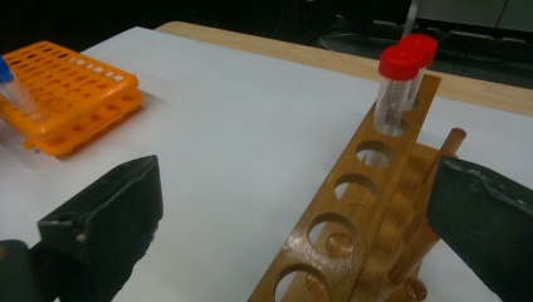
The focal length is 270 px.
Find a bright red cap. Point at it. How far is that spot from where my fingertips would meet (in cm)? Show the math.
Where the fingertips would meet: at (287, 166), depth ≈ 11.2 cm
Bright red cap: at (420, 42), depth ≈ 15.7 cm
Forward = object depth - fingertip depth = 15.7 - 11.2 = 4.5 cm
Right of the fingertips ≈ 8.1 cm
Down from the fingertips ≈ -7.0 cm
Straight-line distance = √(forward² + right² + down²) = √(4.5² + 8.1² + (-7.0)²) = 11.6 cm
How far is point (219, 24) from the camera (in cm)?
156.9
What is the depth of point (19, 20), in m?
0.791
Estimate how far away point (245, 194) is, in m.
0.251
